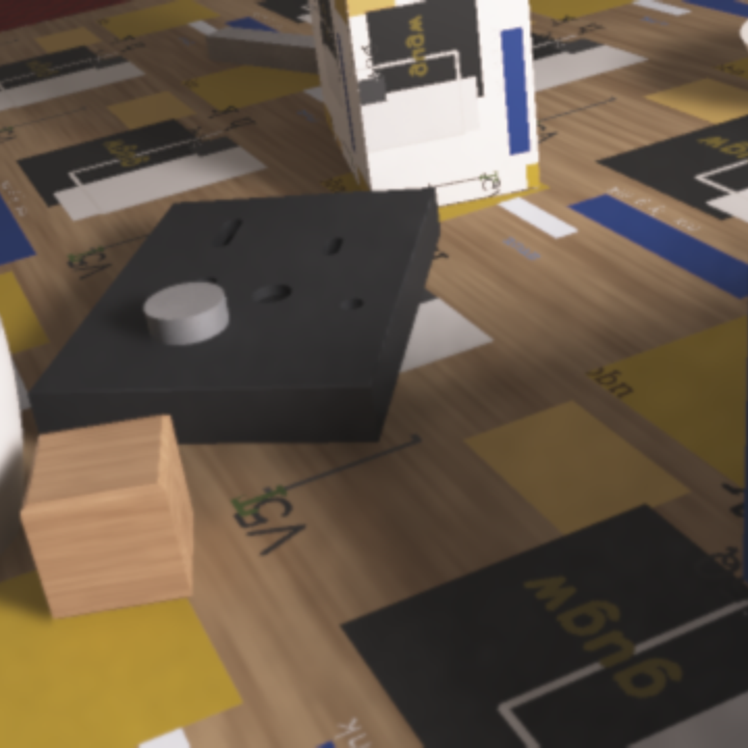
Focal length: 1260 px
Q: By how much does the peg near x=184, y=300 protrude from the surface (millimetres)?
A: 7 millimetres.
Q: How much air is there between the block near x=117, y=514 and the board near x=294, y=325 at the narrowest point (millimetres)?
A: 28 millimetres.
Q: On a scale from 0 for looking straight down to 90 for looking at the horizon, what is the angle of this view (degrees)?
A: 61°.
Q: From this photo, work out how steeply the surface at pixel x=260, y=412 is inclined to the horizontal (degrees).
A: 90°.
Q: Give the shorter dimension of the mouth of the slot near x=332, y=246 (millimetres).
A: 5 millimetres.
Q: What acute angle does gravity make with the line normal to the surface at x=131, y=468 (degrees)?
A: 0°.
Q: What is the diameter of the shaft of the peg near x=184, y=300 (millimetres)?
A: 20 millimetres.
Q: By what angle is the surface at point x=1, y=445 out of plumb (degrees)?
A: 8°.
